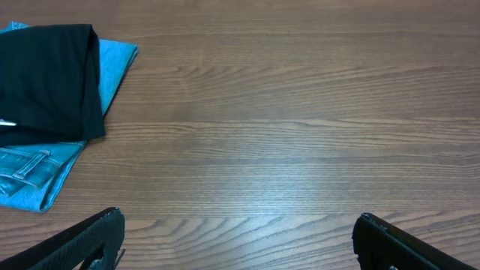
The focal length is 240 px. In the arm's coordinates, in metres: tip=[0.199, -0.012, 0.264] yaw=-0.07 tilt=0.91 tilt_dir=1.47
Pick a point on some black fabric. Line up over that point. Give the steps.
Black fabric: at (49, 53)
Spot straight below the gripper: (230, 244)
Error right in the picture: about -0.295 m
Error up in the picture: about 0.267 m
Picture right, in the arm's axes = (cos(yaw), sin(yaw)) = (cos(-0.07), sin(-0.07)) = (0.998, -0.070)
Picture up, in the arm's axes = (-sin(yaw), cos(yaw)) = (0.070, 0.998)
Move = error right * picture right + error up * picture up = -0.295 * (0.998, -0.070) + 0.267 * (0.070, 0.998) = (-0.276, 0.287) m
Target = tip + move = (0.199, -0.012) + (-0.276, 0.287) = (-0.077, 0.275) m
Length of the move = sqrt((-0.276)^2 + 0.287^2) = 0.398 m
Lined up already (within 0.02 m)? 0.398 >= 0.02, so no
